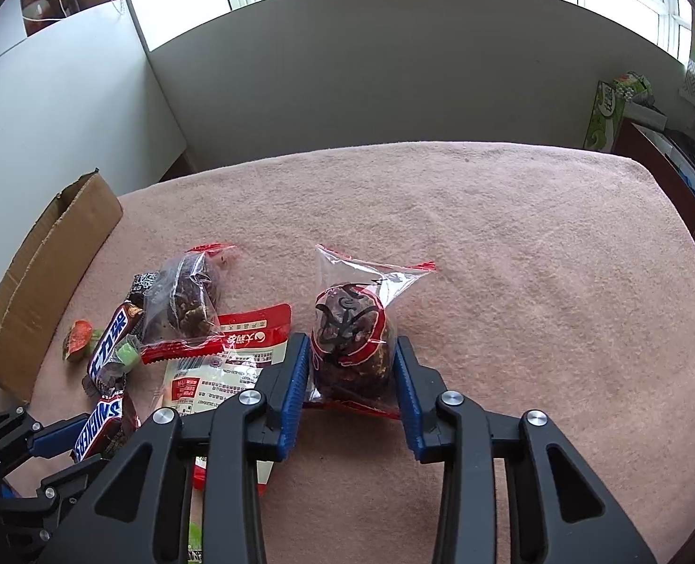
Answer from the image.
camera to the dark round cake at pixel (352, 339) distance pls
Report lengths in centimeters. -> 10.1
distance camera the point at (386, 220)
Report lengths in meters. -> 0.173
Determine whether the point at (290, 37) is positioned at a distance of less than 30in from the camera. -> Yep.
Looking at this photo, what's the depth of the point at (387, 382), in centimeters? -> 10.3
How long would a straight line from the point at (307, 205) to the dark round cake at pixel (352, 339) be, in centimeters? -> 12.2
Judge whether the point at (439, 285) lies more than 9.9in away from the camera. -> Nope.
